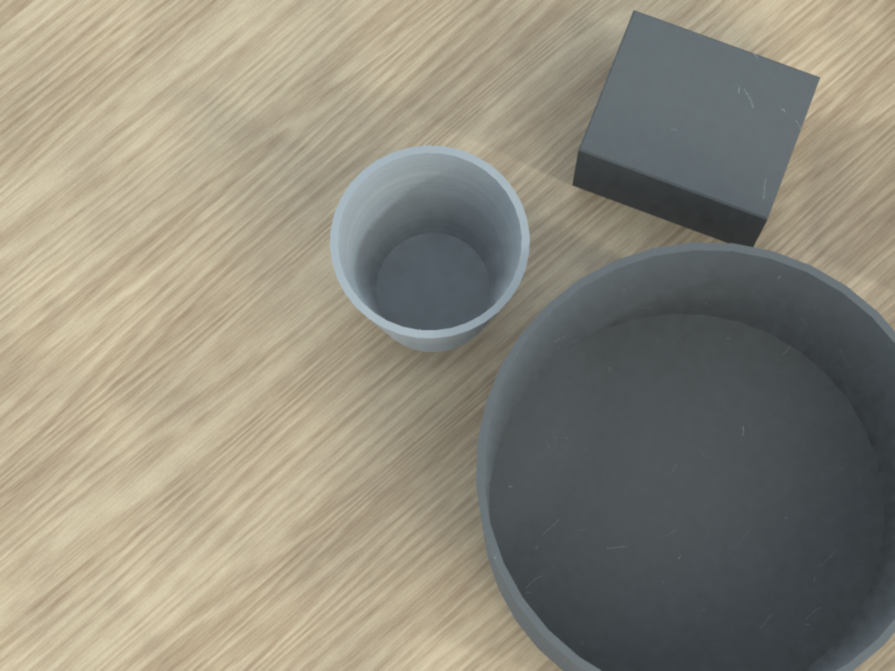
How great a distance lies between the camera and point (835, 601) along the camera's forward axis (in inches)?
31.85

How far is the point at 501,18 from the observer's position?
869mm

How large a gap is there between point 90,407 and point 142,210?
0.281 feet

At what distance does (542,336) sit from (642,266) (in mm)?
46

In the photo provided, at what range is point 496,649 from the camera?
81.0 cm

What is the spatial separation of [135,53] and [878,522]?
1.201ft

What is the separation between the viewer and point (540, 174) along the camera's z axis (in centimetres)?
85.3

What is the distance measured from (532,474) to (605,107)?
5.90 inches

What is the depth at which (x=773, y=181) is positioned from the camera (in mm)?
800

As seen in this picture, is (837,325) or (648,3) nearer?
(837,325)

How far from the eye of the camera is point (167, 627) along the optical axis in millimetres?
814

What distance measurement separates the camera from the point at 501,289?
0.798 meters

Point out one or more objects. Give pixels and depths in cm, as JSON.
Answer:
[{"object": "cup", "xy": [430, 245], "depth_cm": 84.3}]

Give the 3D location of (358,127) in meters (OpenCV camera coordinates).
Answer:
(-0.037, -0.088, 0.859)

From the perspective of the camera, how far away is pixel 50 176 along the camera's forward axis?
855mm

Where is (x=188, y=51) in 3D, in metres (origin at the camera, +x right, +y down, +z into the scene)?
(-0.110, -0.121, 0.867)

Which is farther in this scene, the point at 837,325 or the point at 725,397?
the point at 725,397
